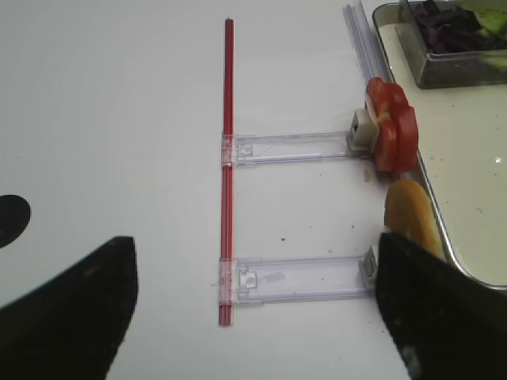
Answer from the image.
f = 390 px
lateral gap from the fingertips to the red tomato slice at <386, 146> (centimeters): right 11.6
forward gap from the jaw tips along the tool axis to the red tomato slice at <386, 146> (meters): 0.221
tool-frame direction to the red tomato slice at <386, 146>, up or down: down
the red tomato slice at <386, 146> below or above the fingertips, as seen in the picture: above
